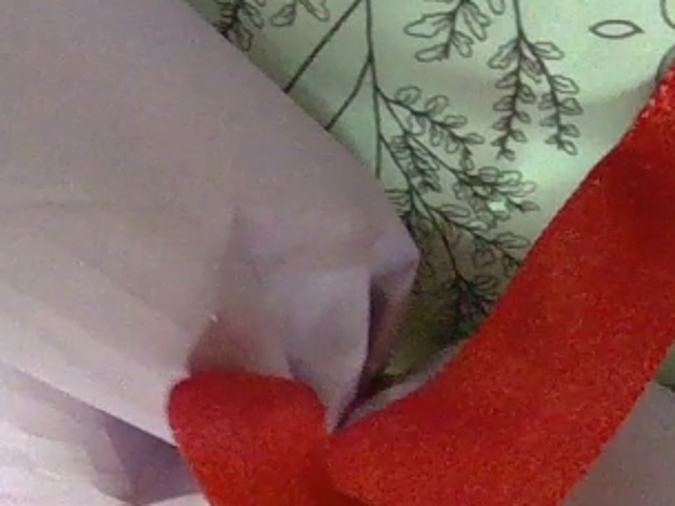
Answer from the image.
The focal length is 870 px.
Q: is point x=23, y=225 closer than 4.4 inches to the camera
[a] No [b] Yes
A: b
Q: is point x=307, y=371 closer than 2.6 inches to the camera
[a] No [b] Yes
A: a
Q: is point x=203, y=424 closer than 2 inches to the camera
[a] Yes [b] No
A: b
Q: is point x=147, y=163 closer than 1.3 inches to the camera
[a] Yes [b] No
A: b
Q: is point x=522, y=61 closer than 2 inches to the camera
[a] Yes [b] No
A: b
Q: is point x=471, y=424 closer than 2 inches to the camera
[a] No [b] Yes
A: a
